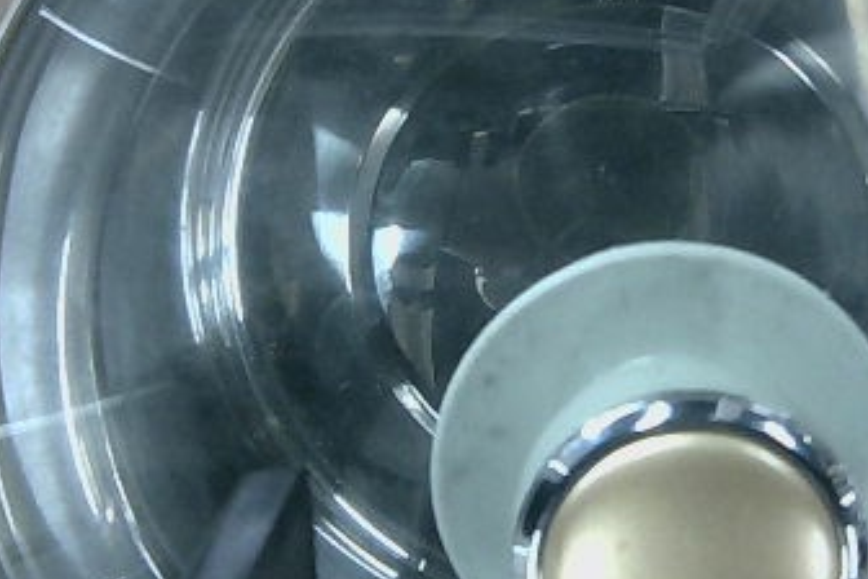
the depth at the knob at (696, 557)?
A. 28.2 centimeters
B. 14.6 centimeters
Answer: B
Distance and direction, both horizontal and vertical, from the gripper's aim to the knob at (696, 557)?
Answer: right: 0.2 centimeters, down: 0.0 centimeters
